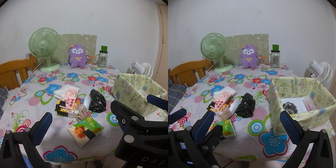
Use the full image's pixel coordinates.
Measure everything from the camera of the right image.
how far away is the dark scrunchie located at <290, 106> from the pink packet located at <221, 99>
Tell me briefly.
Looks like 22.9 cm.
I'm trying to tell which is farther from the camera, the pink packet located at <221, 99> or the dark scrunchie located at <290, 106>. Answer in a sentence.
The pink packet is farther.
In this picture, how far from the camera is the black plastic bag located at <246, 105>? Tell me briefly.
About 24.5 cm.
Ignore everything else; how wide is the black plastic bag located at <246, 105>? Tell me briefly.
Close to 4.9 cm.
